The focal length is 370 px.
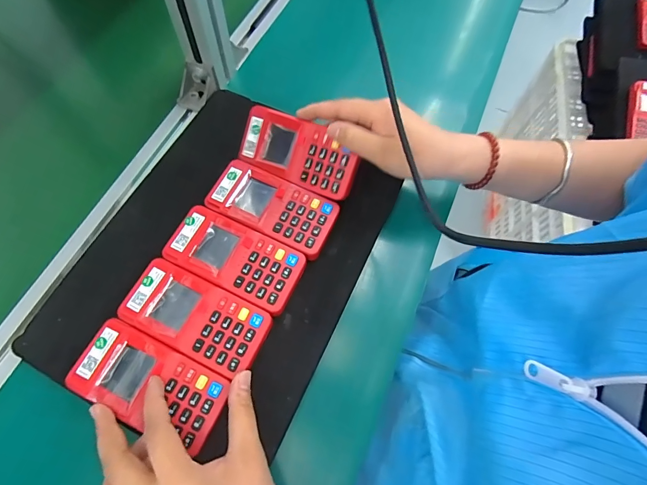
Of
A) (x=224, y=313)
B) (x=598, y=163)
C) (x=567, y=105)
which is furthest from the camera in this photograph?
(x=567, y=105)

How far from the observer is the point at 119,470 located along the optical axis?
23.5 cm

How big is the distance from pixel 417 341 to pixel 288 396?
150 millimetres

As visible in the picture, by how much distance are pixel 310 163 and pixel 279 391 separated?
20.8cm

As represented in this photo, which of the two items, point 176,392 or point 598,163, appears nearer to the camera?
point 176,392

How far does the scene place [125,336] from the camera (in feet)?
0.973

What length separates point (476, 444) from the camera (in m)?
0.253

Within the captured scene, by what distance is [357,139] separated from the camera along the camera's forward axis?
326 millimetres

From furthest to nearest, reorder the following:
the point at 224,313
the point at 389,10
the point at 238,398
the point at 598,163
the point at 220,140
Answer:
the point at 389,10 → the point at 220,140 → the point at 598,163 → the point at 224,313 → the point at 238,398

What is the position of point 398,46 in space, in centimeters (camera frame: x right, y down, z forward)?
(16.8, -45.2, 87.1)

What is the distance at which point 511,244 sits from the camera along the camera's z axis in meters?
0.200

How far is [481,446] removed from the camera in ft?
0.815

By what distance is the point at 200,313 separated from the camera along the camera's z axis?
31.0 centimetres

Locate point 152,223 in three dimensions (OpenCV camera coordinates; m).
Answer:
(-0.184, -0.020, 0.386)

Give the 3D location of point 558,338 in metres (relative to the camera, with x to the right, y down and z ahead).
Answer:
(0.131, 0.054, 0.219)

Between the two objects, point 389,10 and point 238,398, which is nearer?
point 238,398

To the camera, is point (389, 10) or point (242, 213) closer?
point (242, 213)

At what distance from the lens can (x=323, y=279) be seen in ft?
1.140

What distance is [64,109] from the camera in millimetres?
684

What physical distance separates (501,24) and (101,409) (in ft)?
3.183

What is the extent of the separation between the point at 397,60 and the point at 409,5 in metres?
0.149

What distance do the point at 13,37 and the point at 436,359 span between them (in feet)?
2.558

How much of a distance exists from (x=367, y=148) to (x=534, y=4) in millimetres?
1829
